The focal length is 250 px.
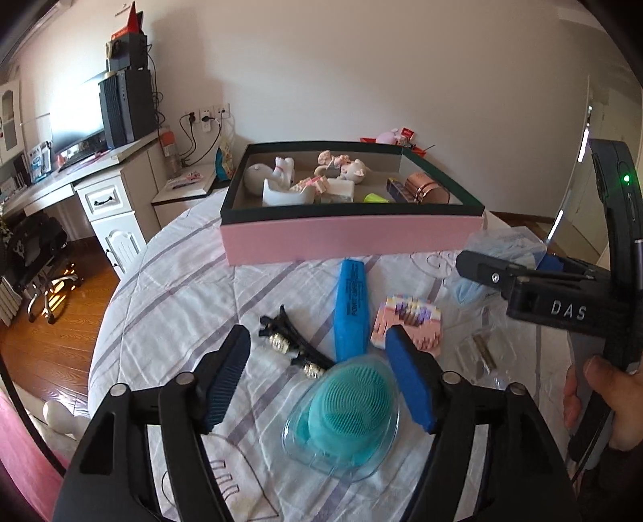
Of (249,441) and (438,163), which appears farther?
(438,163)

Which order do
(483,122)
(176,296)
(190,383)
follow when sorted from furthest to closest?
1. (483,122)
2. (176,296)
3. (190,383)

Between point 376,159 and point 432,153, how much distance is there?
1.33 metres

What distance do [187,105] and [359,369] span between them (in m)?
1.47

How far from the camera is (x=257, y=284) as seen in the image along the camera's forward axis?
214mm

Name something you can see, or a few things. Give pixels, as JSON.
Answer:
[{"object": "white desk", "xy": [101, 193]}]

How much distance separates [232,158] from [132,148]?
611mm

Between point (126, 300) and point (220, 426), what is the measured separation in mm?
157

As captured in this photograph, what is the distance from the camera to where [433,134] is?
1.33 metres

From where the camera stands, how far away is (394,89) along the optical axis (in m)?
1.12

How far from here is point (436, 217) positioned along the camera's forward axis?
22.8cm

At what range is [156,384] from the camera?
13.3cm

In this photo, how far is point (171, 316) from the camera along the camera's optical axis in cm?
17.9

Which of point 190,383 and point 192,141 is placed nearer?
point 190,383

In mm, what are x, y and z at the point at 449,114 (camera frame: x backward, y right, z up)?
(-1233, 880, 987)

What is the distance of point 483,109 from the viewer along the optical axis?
119.9 cm

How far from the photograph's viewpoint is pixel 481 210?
0.23 m

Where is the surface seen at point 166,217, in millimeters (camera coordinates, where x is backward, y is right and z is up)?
(-1033, -722, 230)
